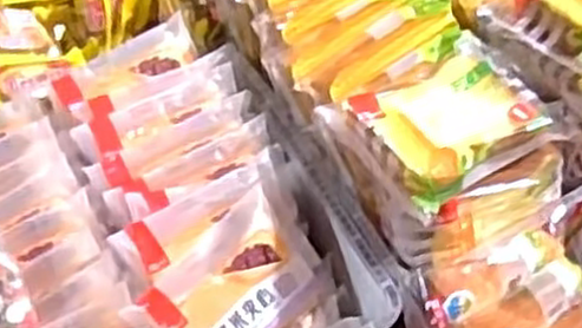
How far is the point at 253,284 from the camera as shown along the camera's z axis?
0.633 m

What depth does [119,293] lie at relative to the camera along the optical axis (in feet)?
2.032

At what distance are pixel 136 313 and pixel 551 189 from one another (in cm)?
29.7

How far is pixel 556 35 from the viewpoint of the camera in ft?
2.009

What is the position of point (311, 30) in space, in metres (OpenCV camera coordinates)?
(0.015, -0.099, 0.682)

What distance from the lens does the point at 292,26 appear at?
2.257 feet

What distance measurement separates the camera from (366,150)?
1.910 feet

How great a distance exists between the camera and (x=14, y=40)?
0.788 metres

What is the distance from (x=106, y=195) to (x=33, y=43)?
0.688ft

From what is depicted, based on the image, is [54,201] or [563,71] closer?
[563,71]

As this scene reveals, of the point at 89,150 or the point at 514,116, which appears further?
the point at 89,150

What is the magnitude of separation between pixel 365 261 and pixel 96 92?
0.814 ft

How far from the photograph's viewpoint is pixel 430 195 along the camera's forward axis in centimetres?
54.9

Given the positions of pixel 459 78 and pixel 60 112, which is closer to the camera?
pixel 459 78

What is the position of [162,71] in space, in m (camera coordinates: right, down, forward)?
(-0.101, -0.073, 0.735)

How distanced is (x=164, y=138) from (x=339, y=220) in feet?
0.478

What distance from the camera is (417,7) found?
0.666 m

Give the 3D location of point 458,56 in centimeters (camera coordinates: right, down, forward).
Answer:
(11.4, -7.3, 61.7)

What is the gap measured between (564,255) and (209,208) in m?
0.252

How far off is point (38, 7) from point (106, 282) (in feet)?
1.088

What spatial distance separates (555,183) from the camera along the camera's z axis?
0.631 metres
